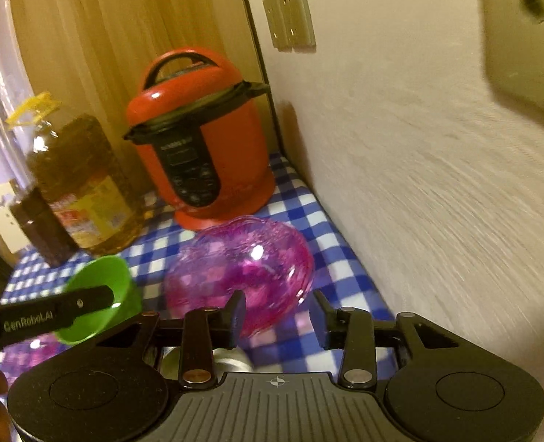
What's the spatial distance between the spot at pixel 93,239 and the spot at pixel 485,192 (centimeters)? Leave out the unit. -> 55.1
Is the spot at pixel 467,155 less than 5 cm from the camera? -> No.
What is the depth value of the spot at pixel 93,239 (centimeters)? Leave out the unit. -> 43.5
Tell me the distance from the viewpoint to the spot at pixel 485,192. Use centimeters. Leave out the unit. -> 10.7
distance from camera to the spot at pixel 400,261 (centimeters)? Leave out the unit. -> 23.2
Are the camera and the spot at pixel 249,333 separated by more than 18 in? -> No.
